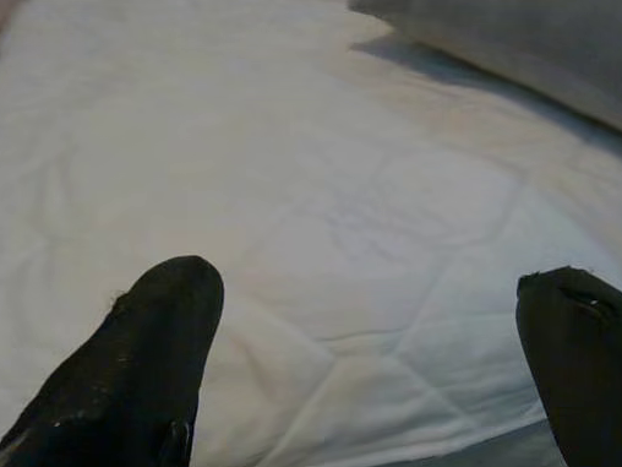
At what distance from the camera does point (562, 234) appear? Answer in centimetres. 35.4 cm
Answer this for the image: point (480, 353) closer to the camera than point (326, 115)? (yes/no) yes
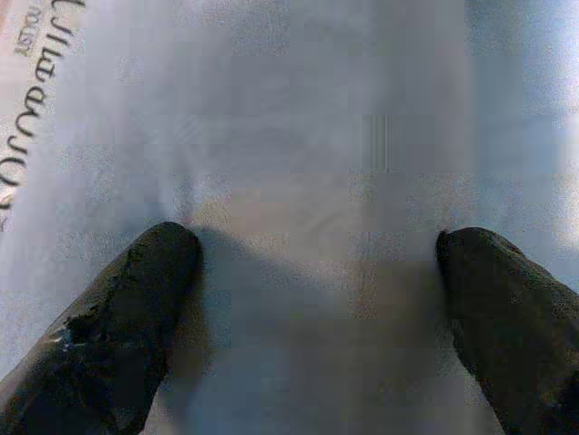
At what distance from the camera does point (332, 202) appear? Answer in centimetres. 9.6 cm
